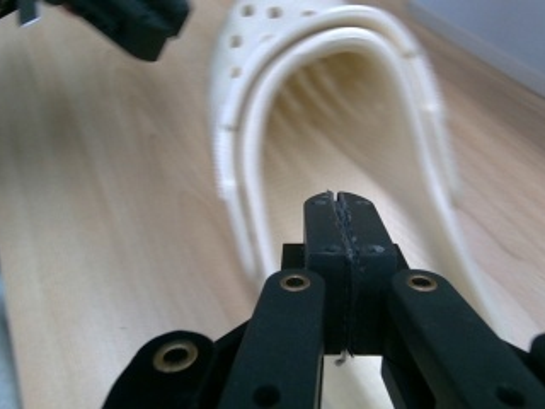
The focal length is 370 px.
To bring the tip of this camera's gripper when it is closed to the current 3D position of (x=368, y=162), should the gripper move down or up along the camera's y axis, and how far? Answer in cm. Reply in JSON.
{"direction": "up", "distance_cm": 3.1}

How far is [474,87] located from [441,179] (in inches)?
2.83

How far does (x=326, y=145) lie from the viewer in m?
0.23

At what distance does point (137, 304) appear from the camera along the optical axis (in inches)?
8.56

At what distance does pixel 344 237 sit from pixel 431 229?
123 millimetres

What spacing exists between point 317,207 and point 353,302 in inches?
1.29

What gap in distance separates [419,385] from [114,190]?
0.24 m

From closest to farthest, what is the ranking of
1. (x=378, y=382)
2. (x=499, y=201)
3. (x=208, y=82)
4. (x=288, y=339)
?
(x=288, y=339) → (x=378, y=382) → (x=499, y=201) → (x=208, y=82)

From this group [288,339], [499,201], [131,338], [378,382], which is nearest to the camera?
[288,339]

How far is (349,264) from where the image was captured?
7.6 centimetres

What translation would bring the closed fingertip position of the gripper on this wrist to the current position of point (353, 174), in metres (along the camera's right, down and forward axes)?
(0.029, -0.024, 0.105)

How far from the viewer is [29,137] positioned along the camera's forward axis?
1.018 feet

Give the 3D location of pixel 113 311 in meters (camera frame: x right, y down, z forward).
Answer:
(-0.090, 0.061, 0.220)

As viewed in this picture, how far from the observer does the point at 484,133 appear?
205 mm

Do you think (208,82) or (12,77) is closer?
(208,82)

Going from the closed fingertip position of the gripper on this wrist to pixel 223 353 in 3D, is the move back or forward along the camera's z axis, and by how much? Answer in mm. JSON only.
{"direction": "back", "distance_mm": 49}

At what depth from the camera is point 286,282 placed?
0.242ft

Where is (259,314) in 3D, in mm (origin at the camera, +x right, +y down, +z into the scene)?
(-2, 19, 64)

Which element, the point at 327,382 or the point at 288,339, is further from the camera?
the point at 327,382

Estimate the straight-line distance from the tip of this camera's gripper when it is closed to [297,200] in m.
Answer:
0.11

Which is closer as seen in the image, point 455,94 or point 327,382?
point 327,382

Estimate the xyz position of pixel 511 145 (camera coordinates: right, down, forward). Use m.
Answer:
(0.135, -0.033, 0.197)

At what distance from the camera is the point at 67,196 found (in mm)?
270

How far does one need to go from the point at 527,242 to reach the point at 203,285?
0.562ft

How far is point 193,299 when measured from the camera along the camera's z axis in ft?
0.69

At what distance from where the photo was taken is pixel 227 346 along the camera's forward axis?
64mm

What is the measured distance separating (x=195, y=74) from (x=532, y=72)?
231mm
